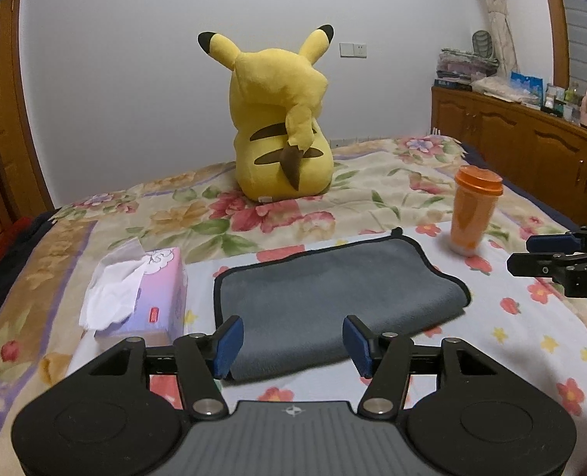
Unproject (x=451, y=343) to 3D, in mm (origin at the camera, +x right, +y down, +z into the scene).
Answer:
(56, 37, 86)

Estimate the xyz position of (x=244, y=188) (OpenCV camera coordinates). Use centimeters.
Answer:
(-11.2, -11.6, 65.3)

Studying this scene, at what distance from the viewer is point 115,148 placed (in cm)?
134.2

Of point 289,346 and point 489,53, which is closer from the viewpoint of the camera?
point 289,346

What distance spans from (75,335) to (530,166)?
1707 millimetres

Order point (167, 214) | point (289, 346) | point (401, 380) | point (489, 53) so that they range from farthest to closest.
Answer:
point (489, 53), point (167, 214), point (289, 346), point (401, 380)

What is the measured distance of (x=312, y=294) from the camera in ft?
1.127

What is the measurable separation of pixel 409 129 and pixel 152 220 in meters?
1.702

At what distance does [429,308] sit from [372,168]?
1.868 feet

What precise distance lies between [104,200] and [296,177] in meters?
0.581

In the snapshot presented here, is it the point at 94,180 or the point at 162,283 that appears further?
the point at 94,180

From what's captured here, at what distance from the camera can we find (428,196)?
24.89 inches

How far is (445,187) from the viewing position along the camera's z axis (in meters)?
0.686

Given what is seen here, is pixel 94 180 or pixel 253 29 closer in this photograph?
pixel 253 29

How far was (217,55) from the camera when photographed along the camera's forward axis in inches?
23.67

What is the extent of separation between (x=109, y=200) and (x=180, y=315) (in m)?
0.608

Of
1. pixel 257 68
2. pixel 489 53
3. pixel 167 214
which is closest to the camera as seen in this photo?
pixel 257 68

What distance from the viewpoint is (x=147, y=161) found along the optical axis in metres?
1.440

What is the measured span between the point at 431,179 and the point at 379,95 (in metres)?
1.113

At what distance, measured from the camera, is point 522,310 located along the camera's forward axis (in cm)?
29.2

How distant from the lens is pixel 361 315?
0.982ft

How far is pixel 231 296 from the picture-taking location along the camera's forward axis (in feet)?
1.138

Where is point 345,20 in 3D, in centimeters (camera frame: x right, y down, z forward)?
(29.3, -125.4, 128.0)
